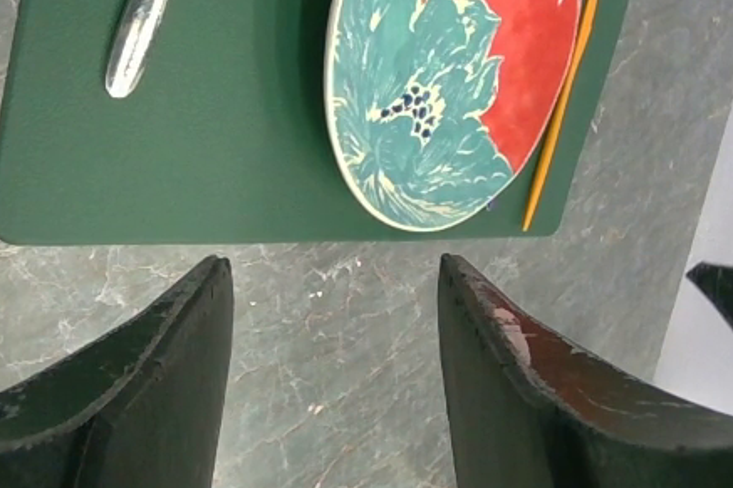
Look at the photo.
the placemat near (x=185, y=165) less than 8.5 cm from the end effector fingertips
Nope
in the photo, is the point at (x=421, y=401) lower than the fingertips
Yep
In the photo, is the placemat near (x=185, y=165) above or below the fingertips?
Above
